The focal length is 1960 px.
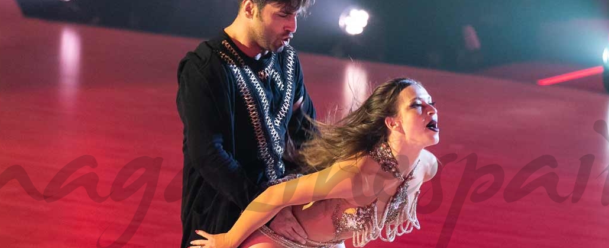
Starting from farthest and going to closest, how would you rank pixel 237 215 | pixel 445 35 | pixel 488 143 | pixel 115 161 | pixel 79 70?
pixel 445 35, pixel 79 70, pixel 488 143, pixel 115 161, pixel 237 215

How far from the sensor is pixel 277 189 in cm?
440

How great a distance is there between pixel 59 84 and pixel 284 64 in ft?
34.7

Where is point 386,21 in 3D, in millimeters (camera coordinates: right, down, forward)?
(837, -1052, 20055)

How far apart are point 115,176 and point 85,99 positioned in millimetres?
3842

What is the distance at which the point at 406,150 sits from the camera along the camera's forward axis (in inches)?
178

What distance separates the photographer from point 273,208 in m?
4.38

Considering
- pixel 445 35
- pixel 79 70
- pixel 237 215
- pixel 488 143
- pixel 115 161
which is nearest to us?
pixel 237 215

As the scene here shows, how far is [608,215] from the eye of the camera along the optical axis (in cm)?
996

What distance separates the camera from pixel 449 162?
11.8m

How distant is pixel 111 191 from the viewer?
9.91 meters

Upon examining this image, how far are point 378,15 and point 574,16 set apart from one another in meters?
2.02

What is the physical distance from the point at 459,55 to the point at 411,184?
1523 centimetres

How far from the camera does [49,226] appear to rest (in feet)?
28.5

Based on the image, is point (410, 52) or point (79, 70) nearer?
point (79, 70)

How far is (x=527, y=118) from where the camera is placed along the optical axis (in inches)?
590

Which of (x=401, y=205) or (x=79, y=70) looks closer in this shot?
(x=401, y=205)

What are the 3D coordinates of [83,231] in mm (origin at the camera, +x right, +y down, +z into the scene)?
(-975, 471, 8650)

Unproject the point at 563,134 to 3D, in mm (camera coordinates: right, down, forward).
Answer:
(1831, 71, 13843)

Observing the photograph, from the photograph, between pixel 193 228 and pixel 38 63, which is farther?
pixel 38 63

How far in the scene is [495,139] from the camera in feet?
43.2

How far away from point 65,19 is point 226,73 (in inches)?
728

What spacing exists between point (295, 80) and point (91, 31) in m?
17.0
